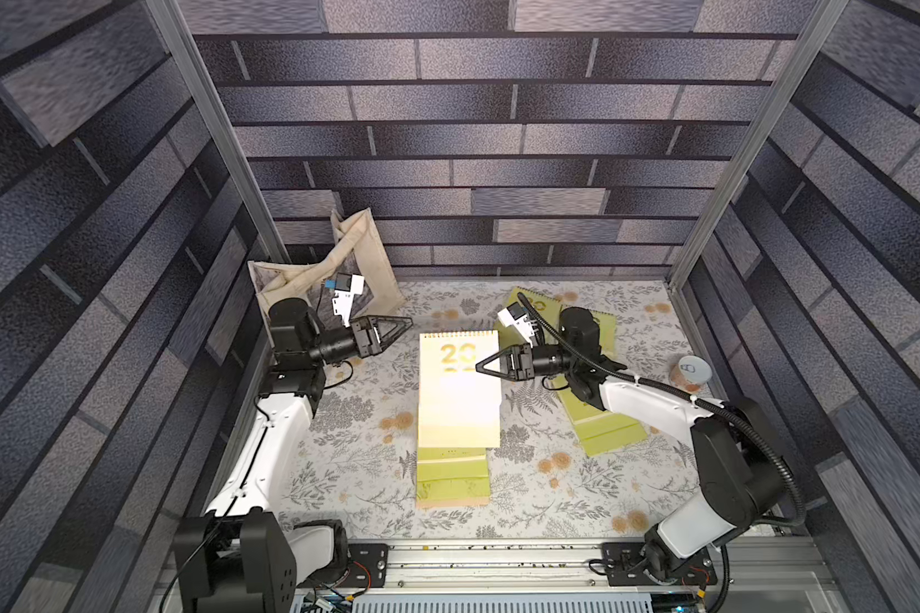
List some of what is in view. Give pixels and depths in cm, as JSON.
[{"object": "aluminium base rail", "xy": [418, 568], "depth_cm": 76.9}]
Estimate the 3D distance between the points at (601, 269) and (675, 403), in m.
0.793
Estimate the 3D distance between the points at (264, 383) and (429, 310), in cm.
61.8
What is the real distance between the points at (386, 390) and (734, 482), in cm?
73.7
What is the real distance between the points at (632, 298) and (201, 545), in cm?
113.1
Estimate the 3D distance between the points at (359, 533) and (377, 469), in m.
0.126
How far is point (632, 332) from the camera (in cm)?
111.0
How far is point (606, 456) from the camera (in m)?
0.893
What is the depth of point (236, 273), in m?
0.989
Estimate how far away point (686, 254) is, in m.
1.169
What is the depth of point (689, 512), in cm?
57.6
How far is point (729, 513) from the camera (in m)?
0.481
